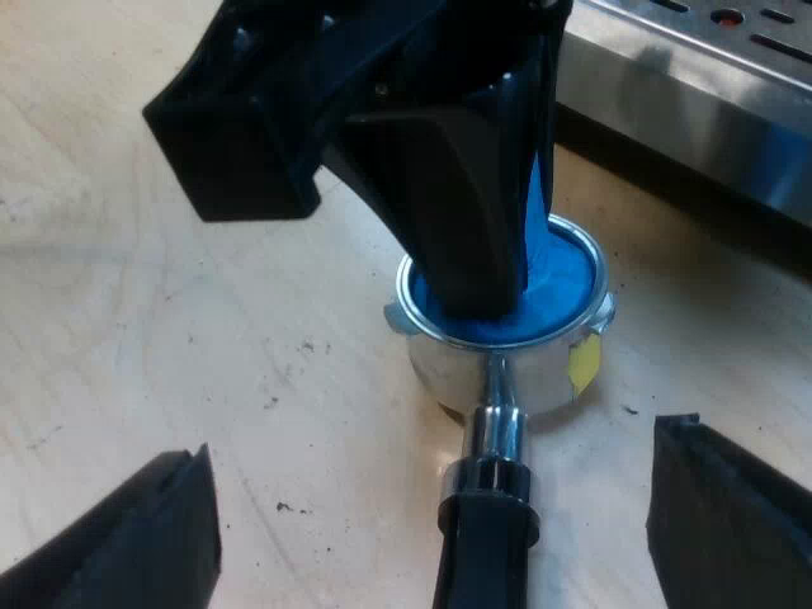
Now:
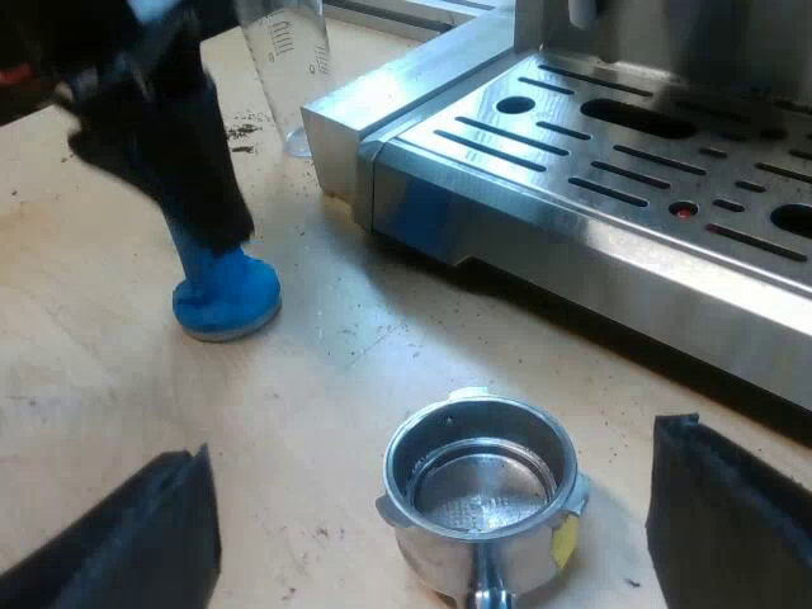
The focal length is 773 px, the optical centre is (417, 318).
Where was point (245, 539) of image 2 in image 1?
[226, 348]
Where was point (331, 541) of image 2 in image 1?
[317, 354]
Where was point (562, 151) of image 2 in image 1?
out of view
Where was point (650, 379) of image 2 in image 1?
[667, 212]
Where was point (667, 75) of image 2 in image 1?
out of view
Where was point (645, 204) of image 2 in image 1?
[684, 10]
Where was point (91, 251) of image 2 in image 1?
[66, 48]
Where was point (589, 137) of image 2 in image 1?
out of view
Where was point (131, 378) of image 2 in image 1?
[107, 181]
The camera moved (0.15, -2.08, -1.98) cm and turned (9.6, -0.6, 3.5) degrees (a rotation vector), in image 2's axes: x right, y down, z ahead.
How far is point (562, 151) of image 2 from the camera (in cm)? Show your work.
Same point in image 1: out of view, so can't triangulate
Estimated depth ≈ 33.9 cm
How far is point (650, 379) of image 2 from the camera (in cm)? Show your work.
Same point in image 1: (667, 212)
Lens distortion: small
Corrected for the turn = (667, 212) rotated by (-9.6, 0.6, -3.5) degrees = (670, 327)
Shift in y = 327 - 379 = -52 px
Pixels from centre = 327 - 318 = 9 px
Depth = (focal length × move down - pixels from centre × move ahead) / shift = (773 × (-2.08) - 9 × (-1.98)) / (-52) = (-1607.84 - (-17.82)) / (-52) = -1590.02 / (-52) = 30.6 cm
